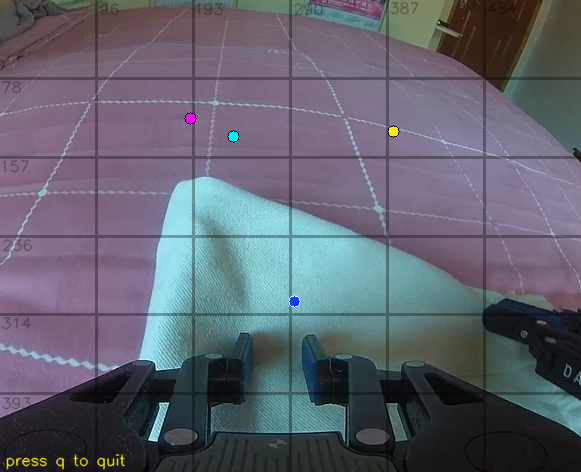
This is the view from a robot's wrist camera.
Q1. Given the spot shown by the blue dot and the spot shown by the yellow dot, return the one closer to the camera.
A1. The spot shown by the blue dot.

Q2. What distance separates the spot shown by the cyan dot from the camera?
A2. About 355 mm.

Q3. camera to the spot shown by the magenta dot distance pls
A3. About 368 mm.

